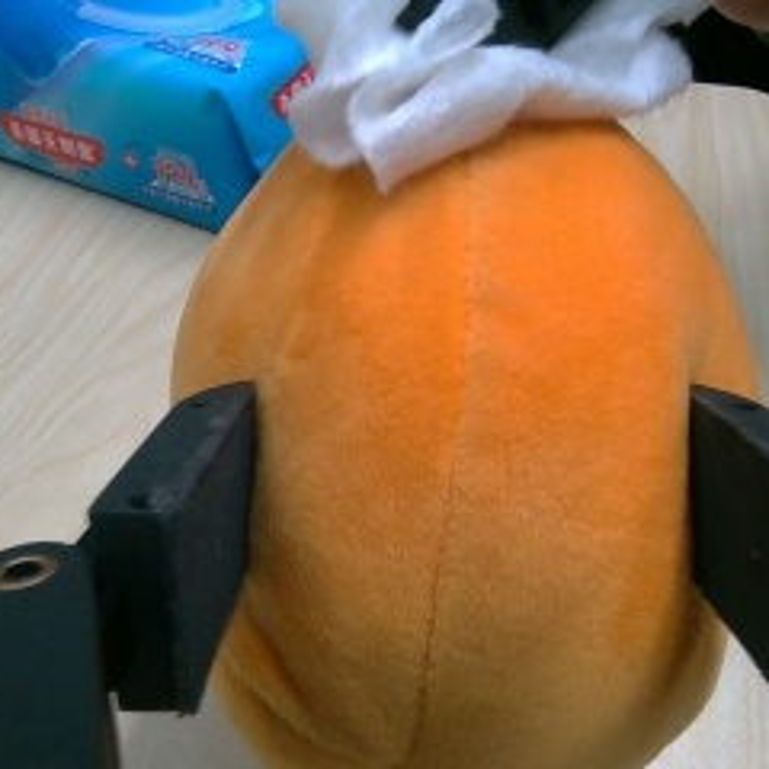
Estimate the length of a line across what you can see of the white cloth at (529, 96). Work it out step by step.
Real span ≈ 5.2 cm
Opposite edges: (296, 96), (664, 96)
Span in pixels = 664 - 296 = 368 px
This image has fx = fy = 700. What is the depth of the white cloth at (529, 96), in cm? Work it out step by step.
Distance from the camera = focal length × real span / span in pixels = 700 × 5.2 / 368 = 9.9 cm
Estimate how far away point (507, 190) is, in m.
0.083
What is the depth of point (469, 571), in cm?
7.2
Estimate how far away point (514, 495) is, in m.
0.074
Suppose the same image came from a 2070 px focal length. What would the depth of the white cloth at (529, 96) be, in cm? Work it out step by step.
Distance from the camera = focal length × real span / span in pixels = 2070 × 5.2 / 368 = 29.2 cm
